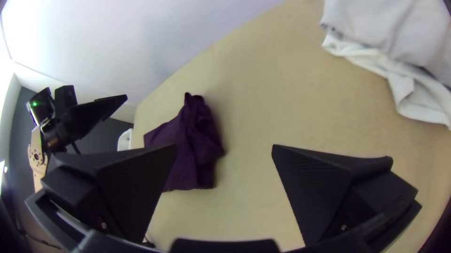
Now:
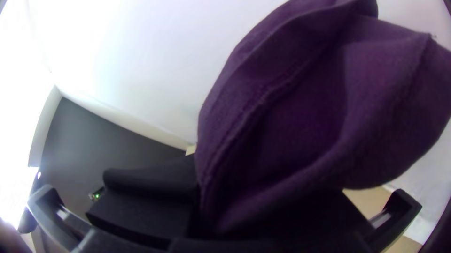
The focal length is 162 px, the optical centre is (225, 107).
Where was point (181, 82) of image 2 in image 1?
[123, 26]
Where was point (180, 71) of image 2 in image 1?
[121, 14]
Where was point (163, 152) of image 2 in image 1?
[119, 129]
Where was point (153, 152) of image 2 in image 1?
[109, 129]
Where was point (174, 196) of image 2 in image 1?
on the gripper
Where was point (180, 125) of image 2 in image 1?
[128, 85]
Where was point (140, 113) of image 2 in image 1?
[89, 79]
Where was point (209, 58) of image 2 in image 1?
out of view
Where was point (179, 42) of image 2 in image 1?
out of view
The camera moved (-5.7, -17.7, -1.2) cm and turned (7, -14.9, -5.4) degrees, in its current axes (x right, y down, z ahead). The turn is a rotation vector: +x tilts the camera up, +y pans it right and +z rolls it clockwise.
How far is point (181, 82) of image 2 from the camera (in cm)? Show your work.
In image 1: (123, 26)
Lens distortion: too large to triangulate
Depth by eye ≈ 59.6 cm
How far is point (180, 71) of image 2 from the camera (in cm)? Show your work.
In image 1: (121, 14)
Lens distortion: too large to triangulate
Depth by eye ≈ 54.1 cm
